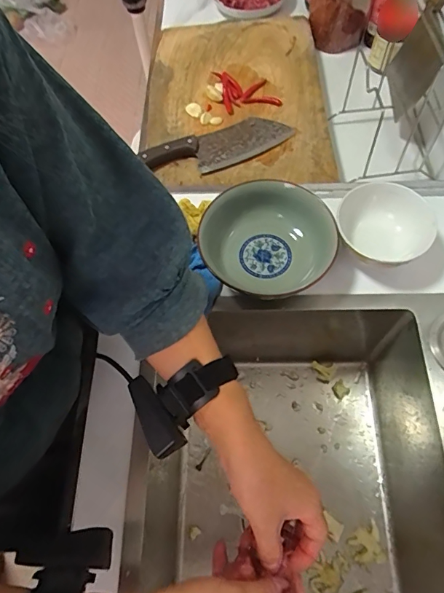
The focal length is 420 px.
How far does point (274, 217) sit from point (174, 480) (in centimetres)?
39.3

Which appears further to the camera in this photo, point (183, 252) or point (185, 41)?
point (185, 41)

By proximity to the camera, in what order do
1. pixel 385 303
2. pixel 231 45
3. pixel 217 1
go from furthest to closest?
pixel 217 1
pixel 231 45
pixel 385 303

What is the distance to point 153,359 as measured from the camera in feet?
1.209

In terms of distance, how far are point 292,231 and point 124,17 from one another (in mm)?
2374

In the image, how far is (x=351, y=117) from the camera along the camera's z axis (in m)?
0.741

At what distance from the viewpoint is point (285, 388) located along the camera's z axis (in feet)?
2.160

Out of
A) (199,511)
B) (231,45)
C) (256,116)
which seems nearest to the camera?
(199,511)

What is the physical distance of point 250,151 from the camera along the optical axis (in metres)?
0.682

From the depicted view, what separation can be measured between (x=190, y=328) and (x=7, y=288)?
0.145 m

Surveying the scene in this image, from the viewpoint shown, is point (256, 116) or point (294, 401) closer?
point (294, 401)

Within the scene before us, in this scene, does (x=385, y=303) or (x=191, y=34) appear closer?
(x=385, y=303)

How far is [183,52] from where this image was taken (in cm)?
79.0

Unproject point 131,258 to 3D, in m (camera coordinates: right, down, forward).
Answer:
(-0.073, -0.031, 0.338)

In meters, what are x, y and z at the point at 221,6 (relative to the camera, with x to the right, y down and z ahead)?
(-0.001, -0.618, 0.889)

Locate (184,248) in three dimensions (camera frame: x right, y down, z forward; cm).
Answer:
(-3.0, -3.9, 33.8)

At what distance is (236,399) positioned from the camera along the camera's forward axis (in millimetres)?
344

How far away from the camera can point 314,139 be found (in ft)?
2.246

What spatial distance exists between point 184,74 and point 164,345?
62.9 centimetres

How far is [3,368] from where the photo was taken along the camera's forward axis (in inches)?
11.46

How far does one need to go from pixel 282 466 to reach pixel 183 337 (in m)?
0.135

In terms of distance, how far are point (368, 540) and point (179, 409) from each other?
1.241 feet

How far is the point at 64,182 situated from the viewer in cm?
27.9
